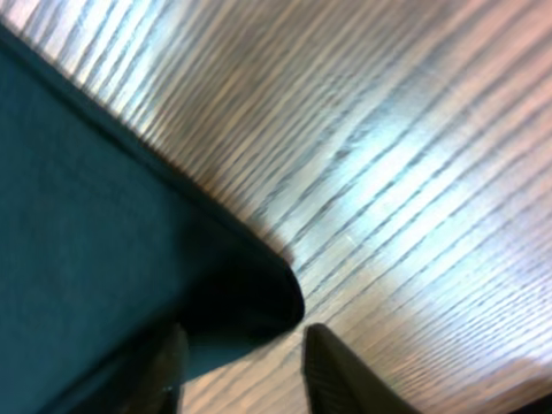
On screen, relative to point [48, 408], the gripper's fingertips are higher.
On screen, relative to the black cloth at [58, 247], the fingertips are lower.
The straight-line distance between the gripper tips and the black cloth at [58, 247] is 91 millimetres.
